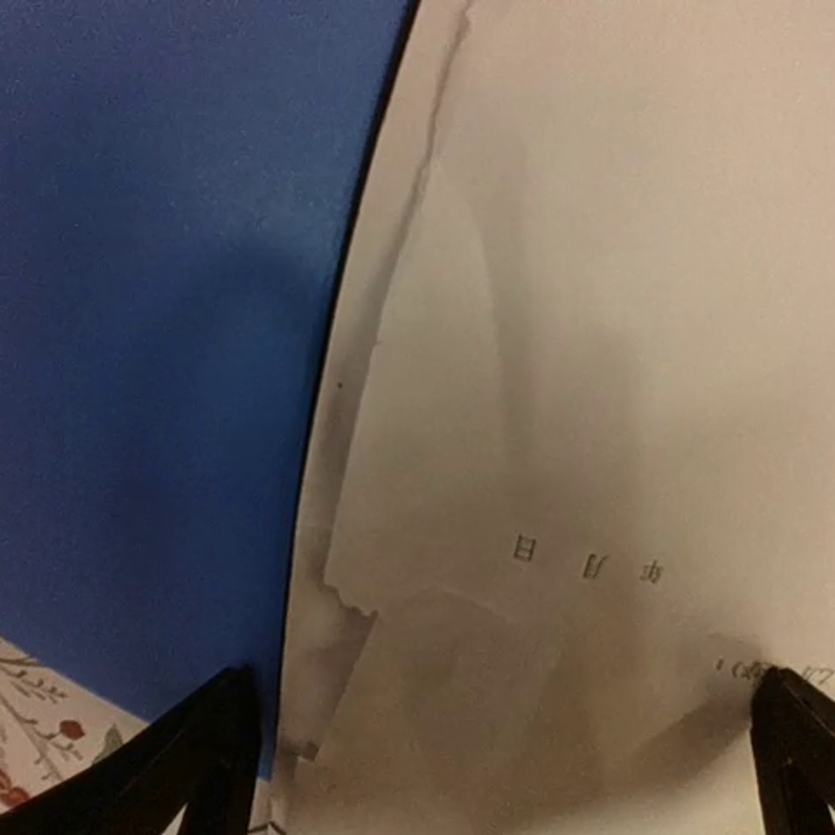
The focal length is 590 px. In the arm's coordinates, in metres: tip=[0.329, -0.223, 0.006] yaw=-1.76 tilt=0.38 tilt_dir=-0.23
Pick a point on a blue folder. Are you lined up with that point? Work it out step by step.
Blue folder: pixel (127, 348)
Spot straight below the gripper: (506, 709)
Gap right in the image ≈ -0.064 m
Gap up in the image ≈ 0.062 m
Image right, in the arm's axes = (cos(yaw), sin(yaw)) = (cos(-1.76), sin(-1.76)) = (-0.188, -0.982)
Image up, in the arm's axes = (-sin(yaw), cos(yaw)) = (0.982, -0.188)
Move = gap right * image right + gap up * image up = -0.064 * (-0.188, -0.982) + 0.062 * (0.982, -0.188) = (0.073, 0.051) m
New position = tip + move = (0.329, -0.223) + (0.073, 0.051) = (0.402, -0.172) m
Length of the move = sqrt(0.073^2 + 0.051^2) = 0.089 m
Lined up (within 0.02 m)? 0.089 >= 0.02, so no
